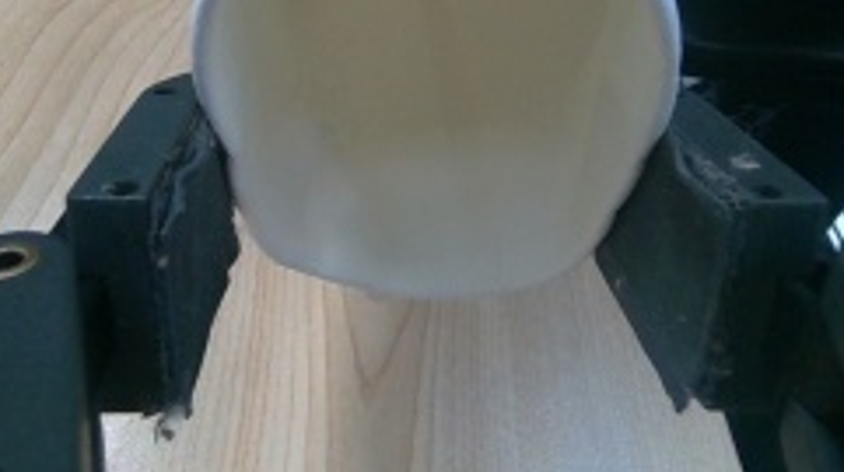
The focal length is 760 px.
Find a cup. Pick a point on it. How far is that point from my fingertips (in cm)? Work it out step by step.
Where the fingertips would meet: at (433, 183), depth ≈ 11.2 cm
Cup: at (436, 50), depth ≈ 9.8 cm
Forward = object depth - fingertip depth = 9.8 - 11.2 = -1.4 cm
Right of the fingertips ≈ -0.1 cm
Down from the fingertips ≈ -1.8 cm
Distance = √(forward² + right² + down²) = √((-1.4)² + (-0.1)² + (-1.8)²) = 2.3 cm
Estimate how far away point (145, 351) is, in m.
0.08
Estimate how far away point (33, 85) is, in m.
0.27
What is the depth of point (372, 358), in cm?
20.6
